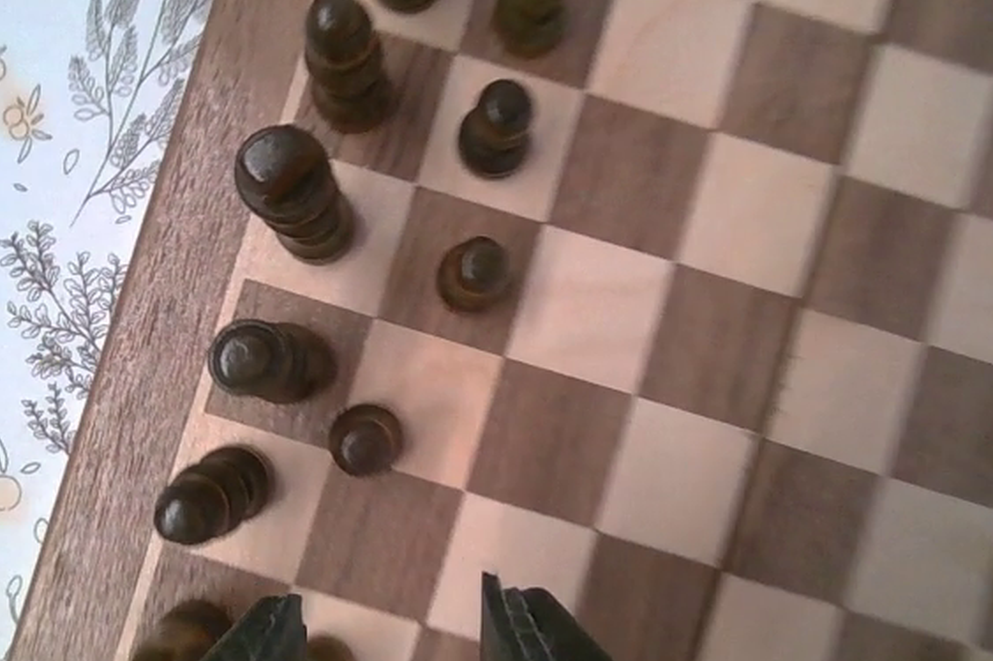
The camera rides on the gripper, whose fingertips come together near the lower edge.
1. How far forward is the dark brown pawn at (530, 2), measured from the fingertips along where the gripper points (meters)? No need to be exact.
0.09 meters
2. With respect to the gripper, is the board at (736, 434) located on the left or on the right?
Right
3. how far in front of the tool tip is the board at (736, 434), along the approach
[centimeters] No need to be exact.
7 centimeters
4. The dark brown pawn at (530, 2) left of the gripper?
Nope
